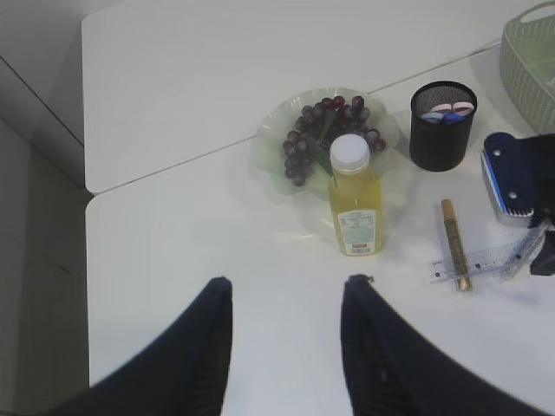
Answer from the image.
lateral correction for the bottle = right
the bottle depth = 47.3 centimetres
